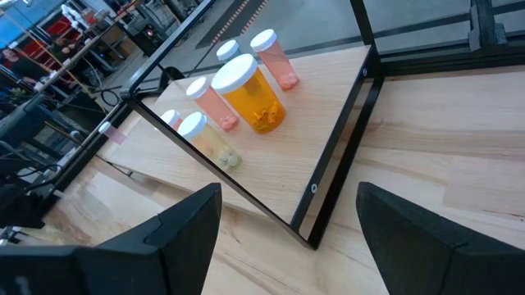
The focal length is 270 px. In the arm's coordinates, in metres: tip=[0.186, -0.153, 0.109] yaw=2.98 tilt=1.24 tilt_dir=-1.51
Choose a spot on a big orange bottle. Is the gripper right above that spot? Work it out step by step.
Big orange bottle: pixel (246, 93)
Spot straight below the gripper: (371, 286)
Offset right in the image ≈ -0.037 m
Offset up in the image ≈ 0.132 m
Image right, in the arm's axes = (cos(yaw), sin(yaw)) = (cos(2.98), sin(2.98)) = (-0.987, 0.161)
Image up, in the arm's axes = (-sin(yaw), cos(yaw)) = (-0.161, -0.987)
Move = offset right × image right + offset up × image up = -0.037 × (-0.987, 0.161) + 0.132 × (-0.161, -0.987) = (0.015, -0.136) m
New position = tip + move = (0.186, -0.153) + (0.015, -0.136) = (0.201, -0.289) m
Distance to move = √(0.015² + (-0.136)²) = 0.137 m
Lined up (within 0.02 m)? 0.137 ≥ 0.02, so no
